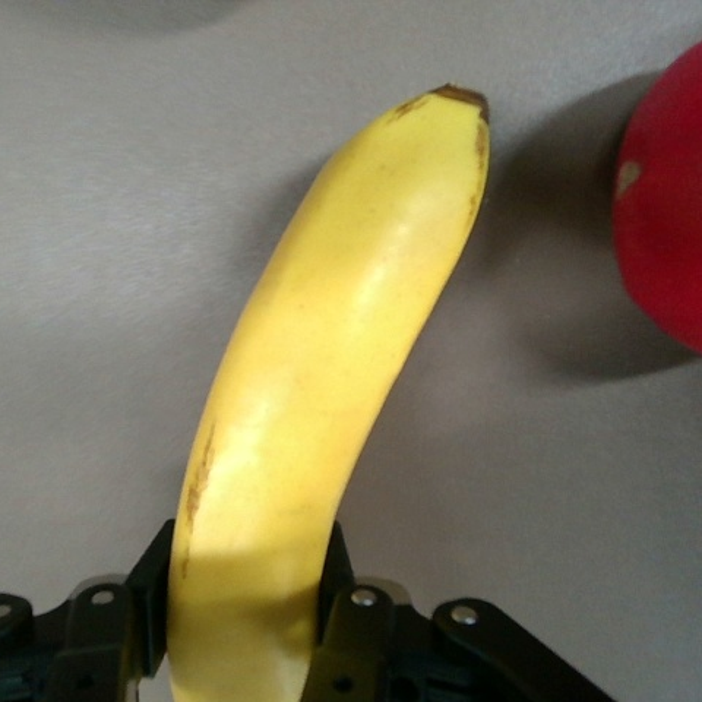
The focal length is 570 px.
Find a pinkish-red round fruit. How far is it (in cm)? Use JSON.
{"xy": [682, 174], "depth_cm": 10.1}
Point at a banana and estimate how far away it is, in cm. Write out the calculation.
Pixel: (370, 247)
Edges: (223, 359), (377, 416)
Size in the image = √((377 − 223)² + (416 − 359)²) = 164 px
True size ≈ 3.3 cm
Depth = focal length × true size / size in the image = 570 × 3.3 / 164 = 11.5 cm
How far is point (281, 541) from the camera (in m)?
0.11
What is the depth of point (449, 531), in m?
0.17
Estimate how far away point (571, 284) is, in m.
0.15
